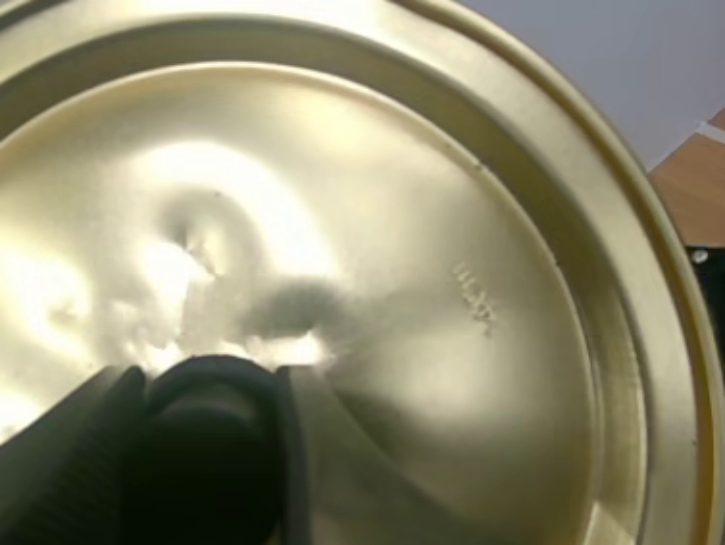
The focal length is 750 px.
Input: So how far away from us is the tilted lid at (429,232) in this picture (cm)? Roughly is fine.
Output: 15 centimetres
Input: What distance is the point at (610,534) from the camera at (cm)? Roughly is fine.
Output: 14 centimetres
Input: Next: depth of the point at (689,93) minus depth of the point at (702,424). In cm, please. Roughly is fine.
Output: 48 centimetres
